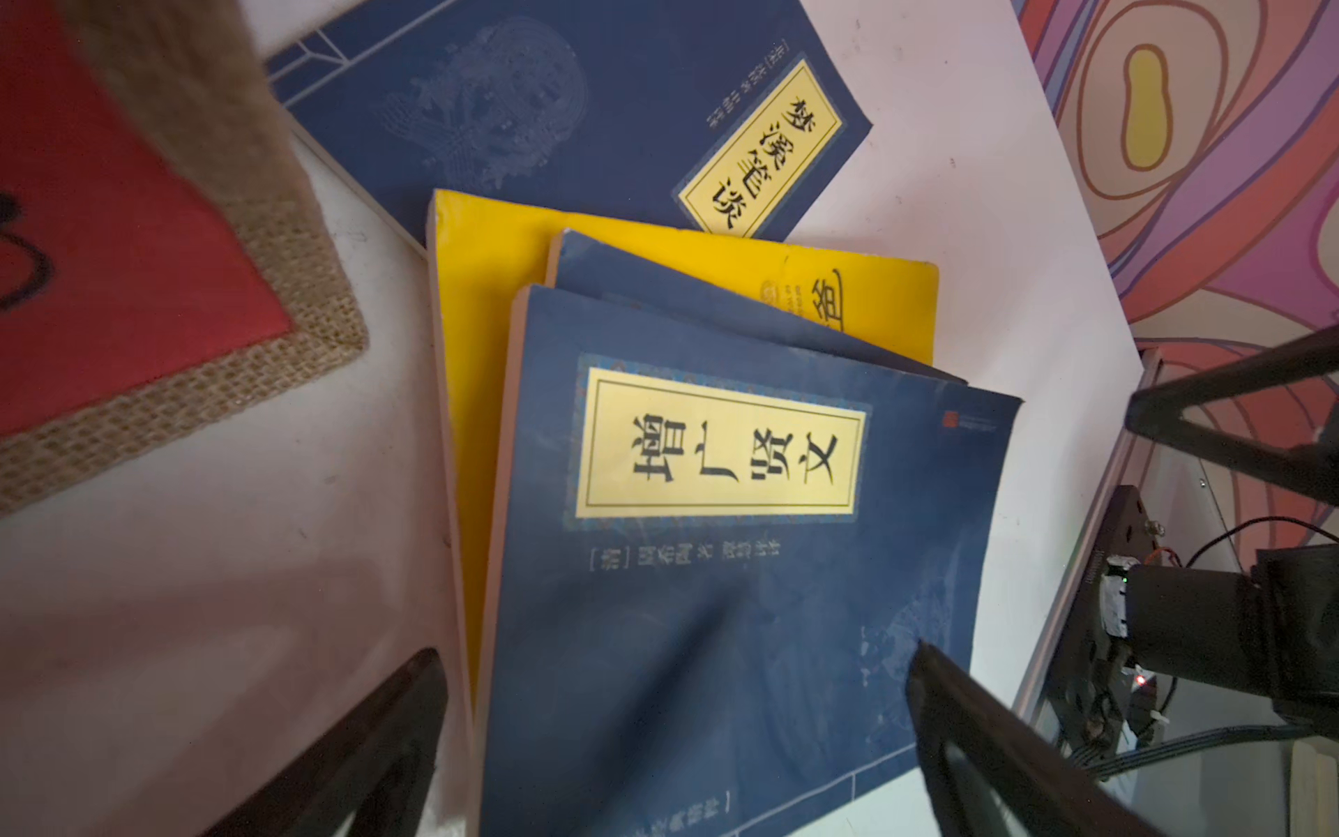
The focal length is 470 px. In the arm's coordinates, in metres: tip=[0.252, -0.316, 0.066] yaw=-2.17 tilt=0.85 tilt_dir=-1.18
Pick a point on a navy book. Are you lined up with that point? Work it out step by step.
Navy book: pixel (746, 498)
Going straight down, the gripper lands at: (627, 653)
Offset right in the image ~ 0.032 m
Offset up in the image ~ 0.034 m
Image right, in the arm's axes = (cos(yaw), sin(yaw)) = (cos(-2.17), sin(-2.17)) = (-0.564, -0.826)
Image up, in the arm's axes = (-sin(yaw), cos(yaw)) = (0.826, -0.564)
Move = offset right * image right + offset up * image up = 0.032 * (-0.564, -0.826) + 0.034 * (0.826, -0.564) = (0.010, -0.046) m
Goal = tip + move = (0.252, -0.316) + (0.010, -0.046) = (0.262, -0.362) m
Length of the move = sqrt(0.010**2 + (-0.046)**2) = 0.047 m
Lined up (within 0.02 m)? 0.047 >= 0.02, so no
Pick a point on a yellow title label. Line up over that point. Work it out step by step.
Yellow title label: pixel (750, 172)
Going straight down, the gripper lands at: (627, 653)
Offset right in the image ~ 0.059 m
Offset up in the image ~ 0.155 m
Image right, in the arm's axes = (cos(yaw), sin(yaw)) = (cos(-2.17), sin(-2.17)) = (-0.564, -0.826)
Image up, in the arm's axes = (-sin(yaw), cos(yaw)) = (0.826, -0.564)
Move = offset right * image right + offset up * image up = 0.059 * (-0.564, -0.826) + 0.155 * (0.826, -0.564) = (0.095, -0.136) m
Goal = tip + move = (0.252, -0.316) + (0.095, -0.136) = (0.347, -0.452) m
Length of the move = sqrt(0.095**2 + (-0.136)**2) = 0.166 m
Lined up to begin with (within 0.02 m)? 0.166 >= 0.02, so no
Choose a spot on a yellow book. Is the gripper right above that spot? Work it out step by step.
Yellow book: pixel (867, 294)
Going straight down, the gripper lands at: (627, 653)
Offset right in the image ~ 0.108 m
Offset up in the image ~ 0.114 m
Image right, in the arm's axes = (cos(yaw), sin(yaw)) = (cos(-2.17), sin(-2.17)) = (-0.564, -0.826)
Image up, in the arm's axes = (-sin(yaw), cos(yaw)) = (0.826, -0.564)
Move = offset right * image right + offset up * image up = 0.108 * (-0.564, -0.826) + 0.114 * (0.826, -0.564) = (0.033, -0.154) m
Goal = tip + move = (0.252, -0.316) + (0.033, -0.154) = (0.285, -0.470) m
Length of the move = sqrt(0.033**2 + (-0.154)**2) = 0.157 m
Lined up (within 0.02 m)? 0.157 >= 0.02, so no
